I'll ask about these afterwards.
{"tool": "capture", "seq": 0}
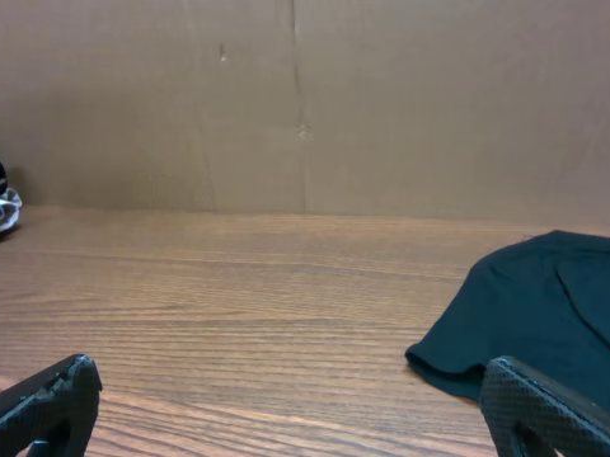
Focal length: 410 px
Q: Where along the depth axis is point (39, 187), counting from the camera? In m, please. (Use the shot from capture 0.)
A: around 0.707 meters
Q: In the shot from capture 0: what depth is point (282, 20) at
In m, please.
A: around 0.526 meters
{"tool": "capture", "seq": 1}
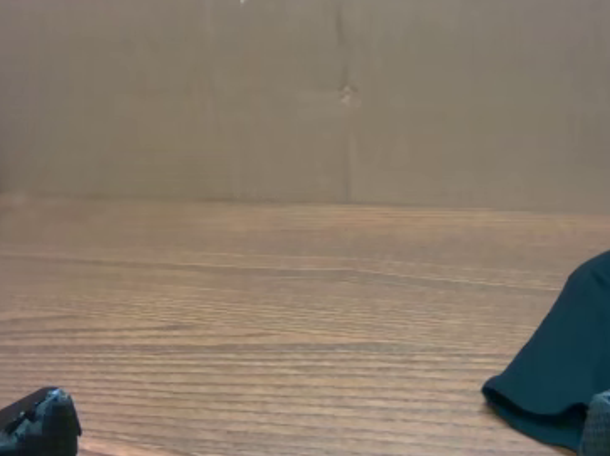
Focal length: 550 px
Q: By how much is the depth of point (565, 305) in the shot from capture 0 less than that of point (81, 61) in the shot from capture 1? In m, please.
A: 0.230 meters
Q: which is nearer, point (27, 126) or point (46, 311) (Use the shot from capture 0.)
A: point (46, 311)
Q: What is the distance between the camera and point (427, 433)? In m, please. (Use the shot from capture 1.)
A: around 0.328 meters
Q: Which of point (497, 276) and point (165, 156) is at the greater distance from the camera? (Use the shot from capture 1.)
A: point (165, 156)
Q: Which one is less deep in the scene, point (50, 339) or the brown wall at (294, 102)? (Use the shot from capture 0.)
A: point (50, 339)
